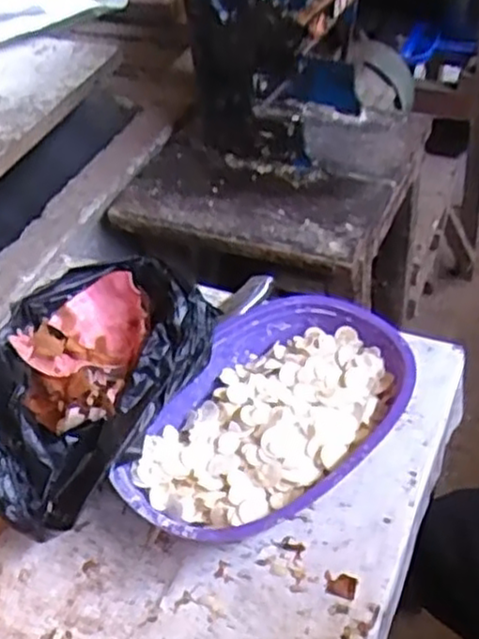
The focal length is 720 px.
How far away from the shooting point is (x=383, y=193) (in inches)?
38.94

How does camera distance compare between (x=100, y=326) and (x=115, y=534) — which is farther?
(x=100, y=326)

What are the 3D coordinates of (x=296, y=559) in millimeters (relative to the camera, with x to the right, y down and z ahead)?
(51, 214, 617)

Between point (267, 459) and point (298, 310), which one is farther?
point (298, 310)

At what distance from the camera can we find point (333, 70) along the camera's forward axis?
3.442ft

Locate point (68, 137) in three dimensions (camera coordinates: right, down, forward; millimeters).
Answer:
(-297, -309, 1319)

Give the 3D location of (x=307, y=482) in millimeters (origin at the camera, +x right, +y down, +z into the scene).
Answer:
(60, 145, 621)

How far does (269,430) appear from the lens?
2.121 feet

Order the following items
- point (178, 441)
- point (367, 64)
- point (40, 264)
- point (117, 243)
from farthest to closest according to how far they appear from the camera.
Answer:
point (367, 64)
point (117, 243)
point (40, 264)
point (178, 441)

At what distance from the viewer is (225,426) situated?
0.69 metres

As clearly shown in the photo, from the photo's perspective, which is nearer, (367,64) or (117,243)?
(117,243)

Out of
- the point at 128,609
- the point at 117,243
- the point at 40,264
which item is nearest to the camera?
the point at 128,609

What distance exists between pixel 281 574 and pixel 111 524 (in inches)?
6.83

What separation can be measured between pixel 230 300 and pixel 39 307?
0.775 ft

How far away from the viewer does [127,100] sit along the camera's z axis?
1297 mm

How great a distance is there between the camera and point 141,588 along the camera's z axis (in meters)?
0.62

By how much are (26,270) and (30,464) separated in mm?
396

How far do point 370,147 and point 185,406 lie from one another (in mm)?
522

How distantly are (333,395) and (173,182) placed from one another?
0.48m

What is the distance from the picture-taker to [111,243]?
3.514 feet

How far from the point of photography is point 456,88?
4.463ft

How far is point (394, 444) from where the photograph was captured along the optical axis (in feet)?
2.28

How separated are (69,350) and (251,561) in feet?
0.89
